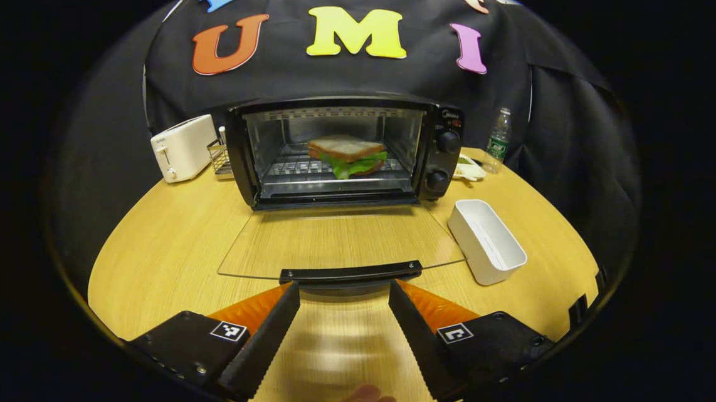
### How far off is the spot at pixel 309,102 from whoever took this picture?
about 0.207 metres

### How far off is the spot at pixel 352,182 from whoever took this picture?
about 0.322 metres

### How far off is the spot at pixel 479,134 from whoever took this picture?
about 0.695 metres

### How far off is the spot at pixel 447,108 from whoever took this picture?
about 0.226 metres

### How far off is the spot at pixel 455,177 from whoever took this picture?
about 0.421 metres

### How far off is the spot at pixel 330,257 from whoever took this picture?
about 0.243 metres

